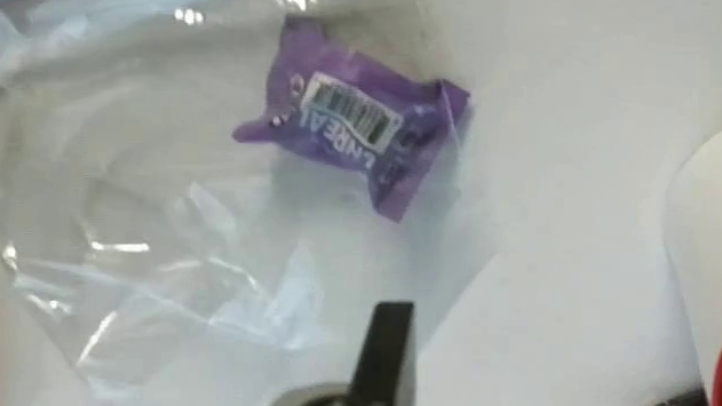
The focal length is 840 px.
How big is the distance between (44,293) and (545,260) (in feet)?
0.592

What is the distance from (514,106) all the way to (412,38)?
3.9cm

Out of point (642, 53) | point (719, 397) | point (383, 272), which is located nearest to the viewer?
point (719, 397)

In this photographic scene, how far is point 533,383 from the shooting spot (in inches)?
12.09

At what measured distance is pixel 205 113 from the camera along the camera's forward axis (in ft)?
0.943

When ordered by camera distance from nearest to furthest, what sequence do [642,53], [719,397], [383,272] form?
1. [719,397]
2. [642,53]
3. [383,272]

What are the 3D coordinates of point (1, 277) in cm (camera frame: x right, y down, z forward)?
(-13.0, 2.8, 32.8)

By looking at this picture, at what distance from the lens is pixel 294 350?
0.317 metres

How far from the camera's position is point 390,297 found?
0.303m

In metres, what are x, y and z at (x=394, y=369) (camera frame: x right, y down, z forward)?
(0.005, 0.026, 0.130)

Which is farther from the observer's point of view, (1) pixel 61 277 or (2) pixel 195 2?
(1) pixel 61 277

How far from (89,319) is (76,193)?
4.9 cm

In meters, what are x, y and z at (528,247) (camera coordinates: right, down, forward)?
(0.059, 0.016, 0.288)

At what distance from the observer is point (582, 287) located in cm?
29.0

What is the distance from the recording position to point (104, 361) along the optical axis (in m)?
0.328

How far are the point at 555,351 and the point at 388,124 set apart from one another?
0.107 meters

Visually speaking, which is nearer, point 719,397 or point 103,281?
point 719,397

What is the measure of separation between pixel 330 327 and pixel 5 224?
118mm

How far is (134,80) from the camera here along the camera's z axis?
0.941 feet

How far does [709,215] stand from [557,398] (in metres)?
0.112

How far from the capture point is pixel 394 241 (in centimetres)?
29.5

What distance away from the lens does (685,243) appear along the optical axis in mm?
239
